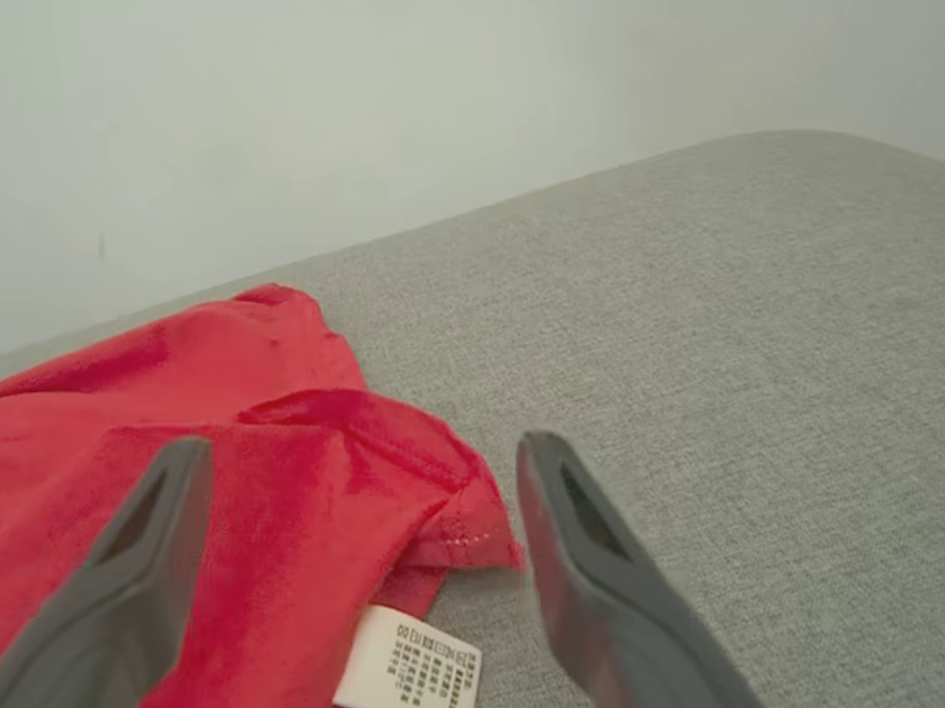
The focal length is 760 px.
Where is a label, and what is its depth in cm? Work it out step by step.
Pixel: (410, 675)
Endpoints: (351, 652), (475, 704)
Size in pixels = √((475 − 351)² + (704 − 652)²) = 134 px
Actual size ≈ 3.2 cm
Distance from the camera = focal length × actual size ÷ size in pixels = 760 × 3.2 ÷ 134 = 18.1 cm
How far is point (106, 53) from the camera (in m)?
0.53
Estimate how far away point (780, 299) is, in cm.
28.9
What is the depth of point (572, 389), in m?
0.27
